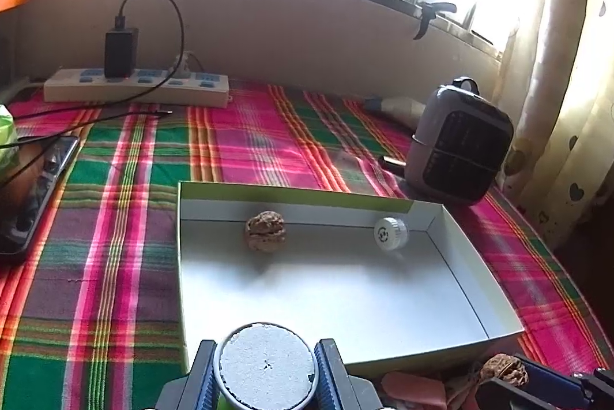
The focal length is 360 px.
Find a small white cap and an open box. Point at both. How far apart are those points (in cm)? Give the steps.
Small white cap: at (390, 232), depth ≈ 27.9 cm
Open box: at (492, 297), depth ≈ 24.6 cm
Offset across the image ≈ 9.8 cm
Depth offset = 27.9 − 24.6 = 3.3 cm
Total distance = √(offset across the image² + depth offset²) = √(9.8² + 3.3²) = 10.3 cm
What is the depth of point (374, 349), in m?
0.219
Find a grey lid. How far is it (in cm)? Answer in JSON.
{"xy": [266, 375], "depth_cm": 10.5}
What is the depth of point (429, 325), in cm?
24.3
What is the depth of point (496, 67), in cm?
56.5
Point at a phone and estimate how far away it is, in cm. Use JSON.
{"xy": [17, 207], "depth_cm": 22.4}
